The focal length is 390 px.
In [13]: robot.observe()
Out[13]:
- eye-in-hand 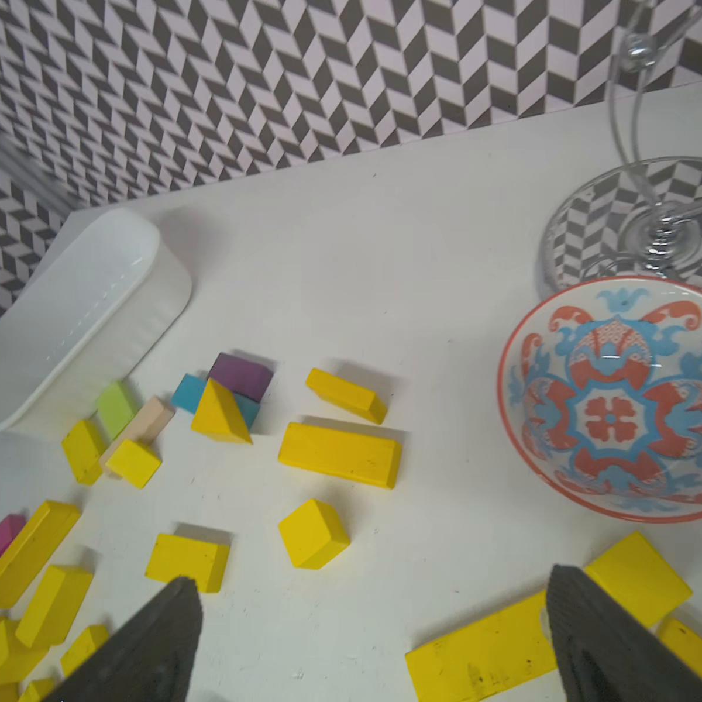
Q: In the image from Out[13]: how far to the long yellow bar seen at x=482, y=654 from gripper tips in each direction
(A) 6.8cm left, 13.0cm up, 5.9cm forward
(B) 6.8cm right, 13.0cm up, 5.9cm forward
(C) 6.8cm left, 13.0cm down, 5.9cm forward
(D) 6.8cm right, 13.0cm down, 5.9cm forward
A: (D)
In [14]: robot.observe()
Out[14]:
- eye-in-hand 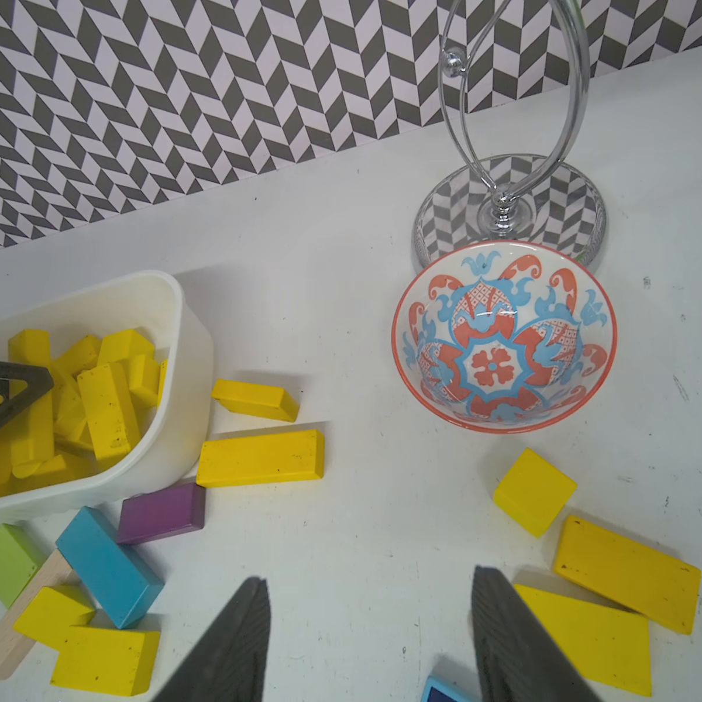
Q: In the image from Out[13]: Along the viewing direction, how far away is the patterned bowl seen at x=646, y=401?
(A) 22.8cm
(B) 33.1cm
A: (A)
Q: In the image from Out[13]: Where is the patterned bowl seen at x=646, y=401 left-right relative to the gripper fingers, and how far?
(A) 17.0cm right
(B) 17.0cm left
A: (A)
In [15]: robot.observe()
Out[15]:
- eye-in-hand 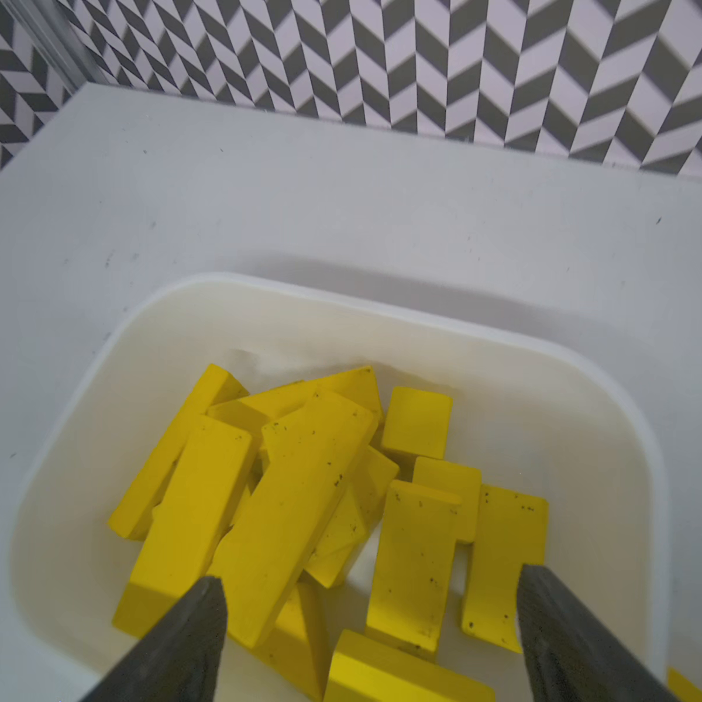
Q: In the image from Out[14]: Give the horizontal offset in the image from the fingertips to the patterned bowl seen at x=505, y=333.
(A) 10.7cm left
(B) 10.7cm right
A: (B)
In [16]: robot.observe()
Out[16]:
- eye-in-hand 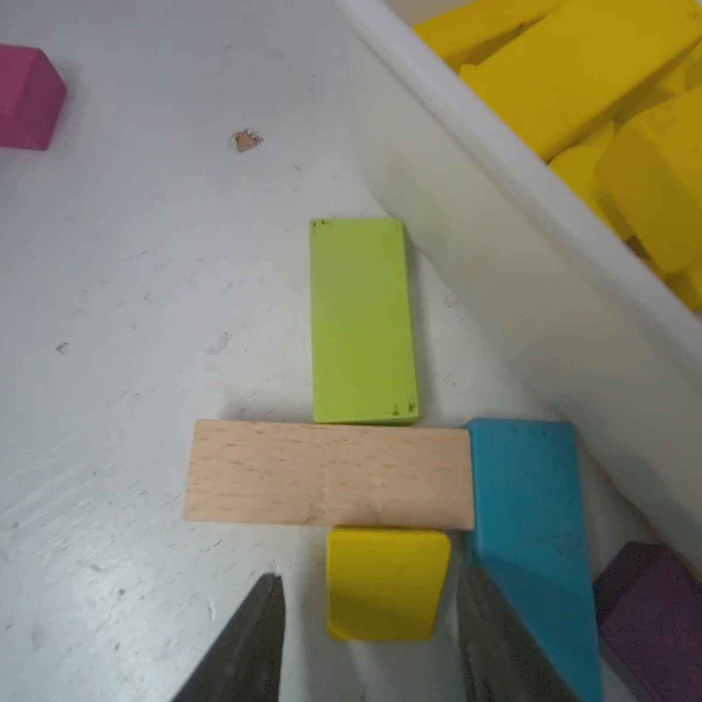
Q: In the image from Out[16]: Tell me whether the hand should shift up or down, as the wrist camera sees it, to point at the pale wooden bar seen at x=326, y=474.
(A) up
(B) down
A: (A)
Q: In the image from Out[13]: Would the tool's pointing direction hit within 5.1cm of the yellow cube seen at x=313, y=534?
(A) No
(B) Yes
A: (A)
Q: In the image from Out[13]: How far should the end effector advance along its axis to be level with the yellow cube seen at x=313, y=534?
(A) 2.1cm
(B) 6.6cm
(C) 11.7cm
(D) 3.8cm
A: (C)
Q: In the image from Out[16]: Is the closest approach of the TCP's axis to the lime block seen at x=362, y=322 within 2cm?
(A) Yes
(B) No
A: (B)
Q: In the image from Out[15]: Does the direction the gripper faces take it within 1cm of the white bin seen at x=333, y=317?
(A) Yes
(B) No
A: (B)
